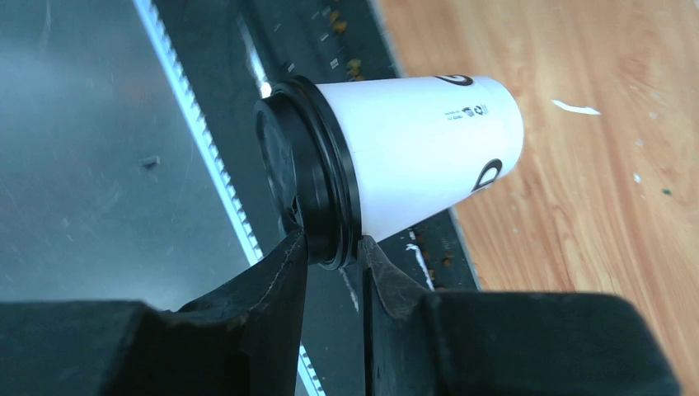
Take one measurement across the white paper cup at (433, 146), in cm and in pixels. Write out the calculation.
Actual size ≈ 6.5 cm
Endpoints: (412, 77), (451, 204)
Size in the image = √((451 - 412)² + (204 - 77)²) = 133 px
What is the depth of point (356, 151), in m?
0.136
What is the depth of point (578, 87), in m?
0.258
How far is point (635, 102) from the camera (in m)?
0.258
